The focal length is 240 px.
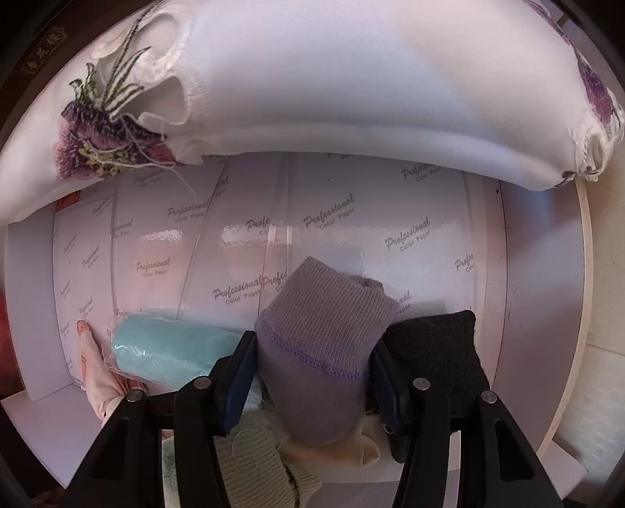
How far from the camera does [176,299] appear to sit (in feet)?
0.406

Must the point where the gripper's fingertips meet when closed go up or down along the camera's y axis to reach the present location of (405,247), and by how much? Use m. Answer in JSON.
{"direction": "up", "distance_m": 0.048}

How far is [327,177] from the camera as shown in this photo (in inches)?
4.84

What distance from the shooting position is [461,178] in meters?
0.127

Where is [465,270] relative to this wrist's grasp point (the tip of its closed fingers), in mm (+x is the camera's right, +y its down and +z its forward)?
(97, -35, 1)

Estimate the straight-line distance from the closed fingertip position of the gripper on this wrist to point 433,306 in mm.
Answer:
74

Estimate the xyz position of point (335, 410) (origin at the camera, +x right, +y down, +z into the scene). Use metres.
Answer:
(0.013, 0.074, 0.108)

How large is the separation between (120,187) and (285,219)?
0.119 m

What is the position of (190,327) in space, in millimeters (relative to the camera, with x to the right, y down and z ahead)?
(-70, 35, 125)

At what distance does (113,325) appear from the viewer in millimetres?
122

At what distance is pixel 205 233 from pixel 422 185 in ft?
0.419

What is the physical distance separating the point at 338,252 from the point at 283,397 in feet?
0.271

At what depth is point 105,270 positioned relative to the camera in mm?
121

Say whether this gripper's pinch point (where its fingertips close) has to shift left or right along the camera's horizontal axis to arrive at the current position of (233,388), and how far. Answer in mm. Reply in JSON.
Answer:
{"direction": "left", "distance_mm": 31}

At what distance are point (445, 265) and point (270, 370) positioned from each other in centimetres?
11.6

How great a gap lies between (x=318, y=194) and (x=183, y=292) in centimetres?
9.4

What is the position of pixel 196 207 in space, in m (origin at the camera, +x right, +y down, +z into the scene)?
(-0.064, -0.034, 0.121)

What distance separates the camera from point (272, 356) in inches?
4.38

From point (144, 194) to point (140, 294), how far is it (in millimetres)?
63

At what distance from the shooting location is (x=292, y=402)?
0.362ft

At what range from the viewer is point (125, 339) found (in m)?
0.106

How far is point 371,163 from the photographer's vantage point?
0.406ft
